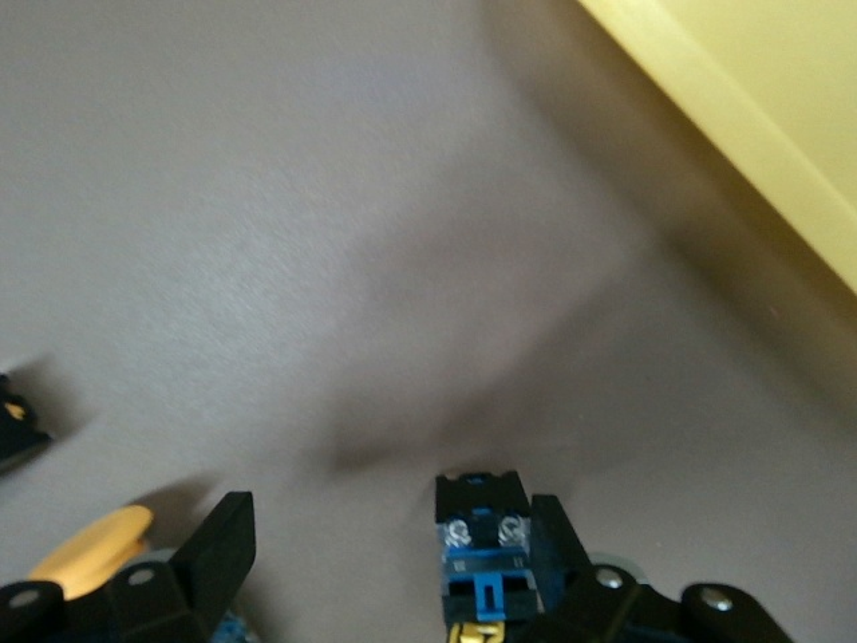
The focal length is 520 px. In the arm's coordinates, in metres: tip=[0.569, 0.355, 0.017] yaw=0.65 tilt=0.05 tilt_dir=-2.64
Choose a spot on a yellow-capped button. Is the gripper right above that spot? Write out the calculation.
Yellow-capped button: pixel (90, 556)
Where the gripper would land: (404, 481)
Error right in the picture ≈ -0.095 m
Error up in the picture ≈ -0.012 m
Picture right, in the arm's axes = (cos(yaw), sin(yaw)) = (cos(0.65), sin(0.65)) = (0.796, 0.605)
Picture up, in the arm's axes = (-sin(yaw), cos(yaw)) = (-0.605, 0.796)
Move = error right × picture right + error up × picture up = -0.095 × (0.796, 0.605) + (-0.012) × (-0.605, 0.796) = (-0.068, -0.067) m
Target = tip + move = (0.569, 0.355) + (-0.068, -0.067) = (0.501, 0.288) m
Distance to move = √((-0.068)² + (-0.067)²) = 0.095 m
Lined up (within 0.02 m)? 0.095 ≥ 0.02, so no
